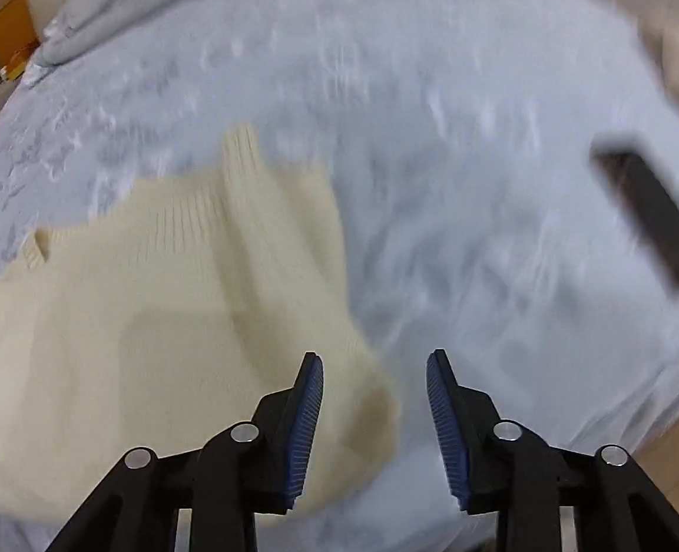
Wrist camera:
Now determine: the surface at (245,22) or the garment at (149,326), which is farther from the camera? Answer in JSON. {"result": "surface at (245,22)"}
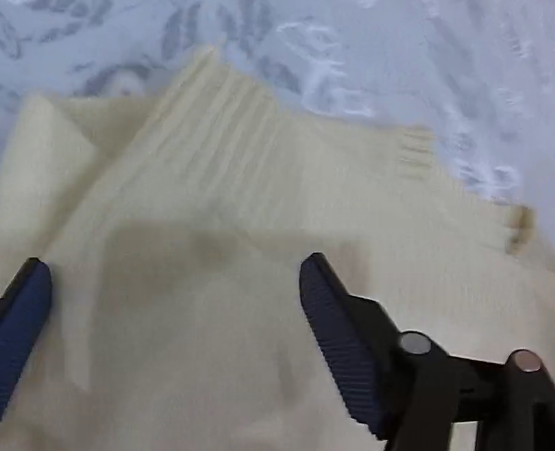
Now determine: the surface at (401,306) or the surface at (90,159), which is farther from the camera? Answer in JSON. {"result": "surface at (401,306)"}
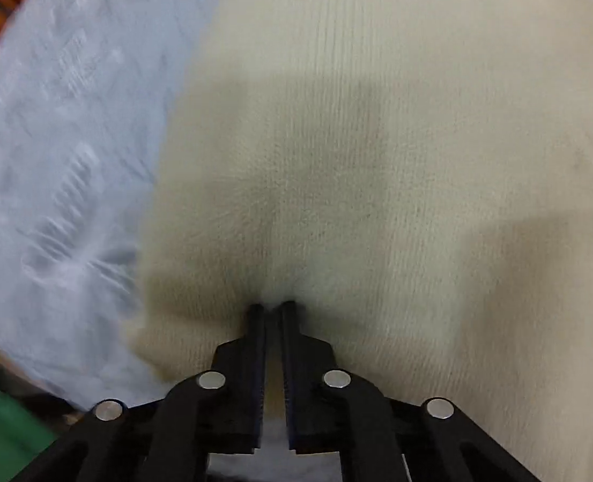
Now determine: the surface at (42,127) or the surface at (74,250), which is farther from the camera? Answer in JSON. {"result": "surface at (42,127)"}
